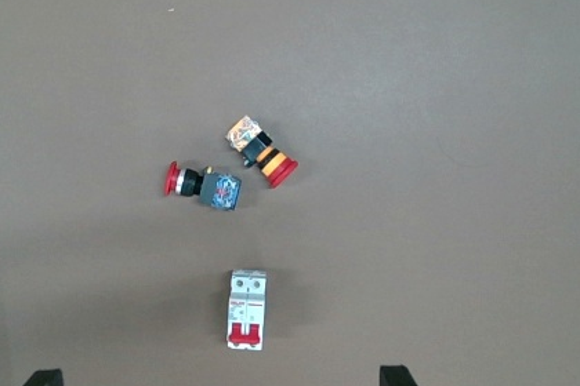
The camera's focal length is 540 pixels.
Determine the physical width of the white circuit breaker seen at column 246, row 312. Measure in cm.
about 3.6cm
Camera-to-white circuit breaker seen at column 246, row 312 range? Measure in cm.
about 52.9cm
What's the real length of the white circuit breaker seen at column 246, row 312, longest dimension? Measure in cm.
about 7.8cm
